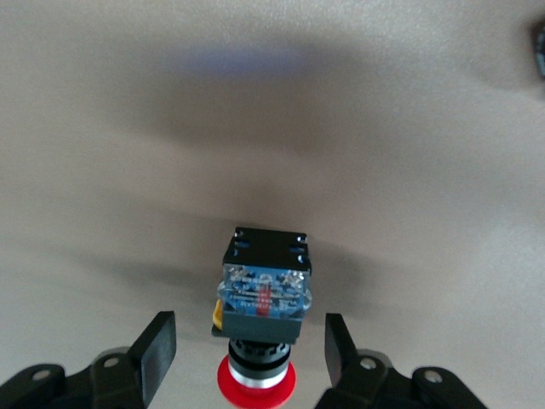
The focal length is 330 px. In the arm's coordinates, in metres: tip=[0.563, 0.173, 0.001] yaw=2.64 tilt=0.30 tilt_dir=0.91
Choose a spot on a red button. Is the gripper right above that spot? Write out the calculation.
Red button: pixel (260, 294)
Going straight down, the gripper lands at: (252, 325)
Error right in the image ≈ 0.006 m
Error up in the image ≈ 0.036 m
Image right, in the arm's axes = (cos(yaw), sin(yaw)) = (cos(2.64), sin(2.64)) = (-0.877, 0.481)
Image up, in the arm's axes = (-sin(yaw), cos(yaw)) = (-0.481, -0.877)
Move = error right * image right + error up * image up = 0.006 * (-0.877, 0.481) + 0.036 * (-0.481, -0.877) = (-0.023, -0.029) m
Target = tip + move = (0.563, 0.173) + (-0.023, -0.029) = (0.540, 0.144) m
Length of the move = sqrt((-0.023)^2 + (-0.029)^2) = 0.037 m
Lined up (within 0.02 m)? 0.037 >= 0.02, so no
